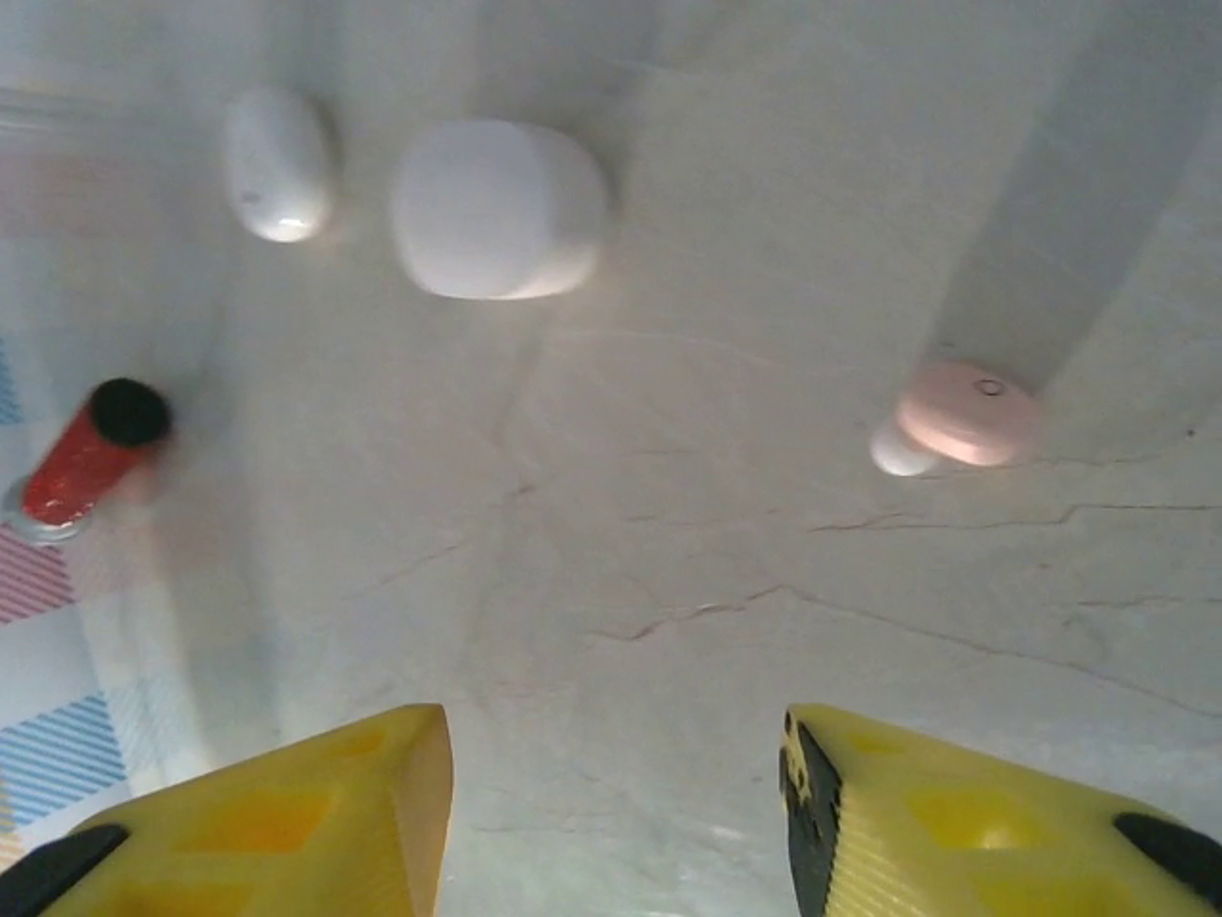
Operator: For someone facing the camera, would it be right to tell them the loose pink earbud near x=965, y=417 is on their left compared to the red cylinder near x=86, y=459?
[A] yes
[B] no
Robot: A
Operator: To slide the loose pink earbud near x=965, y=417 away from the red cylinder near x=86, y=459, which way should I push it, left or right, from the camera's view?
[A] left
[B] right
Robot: B
